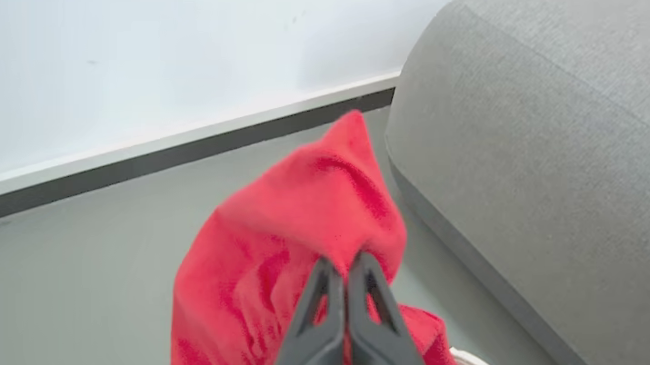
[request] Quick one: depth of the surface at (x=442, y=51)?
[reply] around 50.3 cm
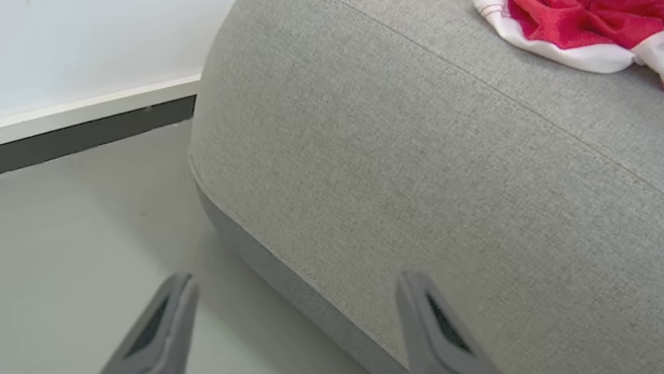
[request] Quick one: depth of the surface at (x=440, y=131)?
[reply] around 34.0 cm
